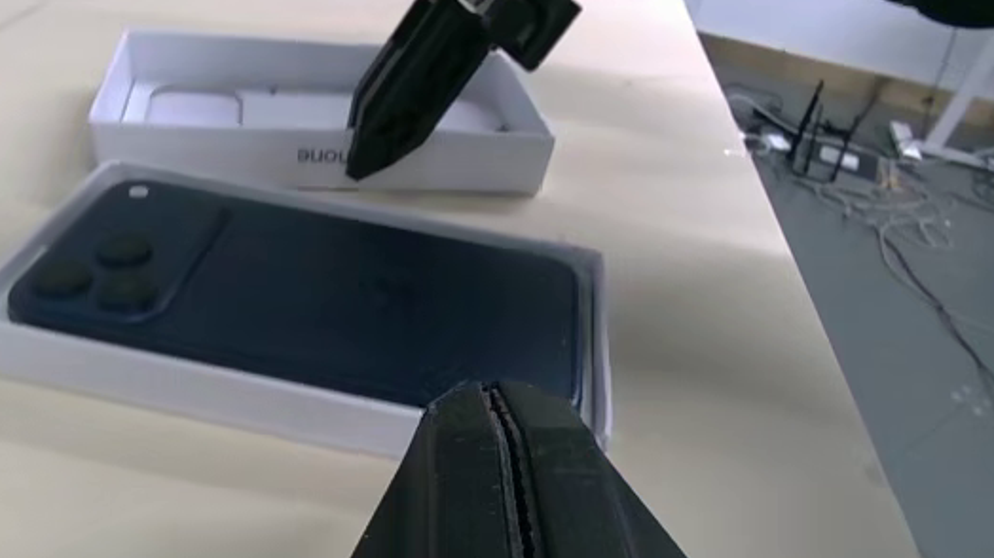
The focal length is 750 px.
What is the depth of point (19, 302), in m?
0.20
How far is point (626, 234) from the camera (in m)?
0.31
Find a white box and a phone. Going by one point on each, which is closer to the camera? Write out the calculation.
White box: at (205, 107), depth ≈ 34.0 cm
Phone: at (215, 255), depth ≈ 22.3 cm
Compare the depths: 22.3 < 34.0
Closer: phone
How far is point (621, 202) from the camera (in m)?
0.33
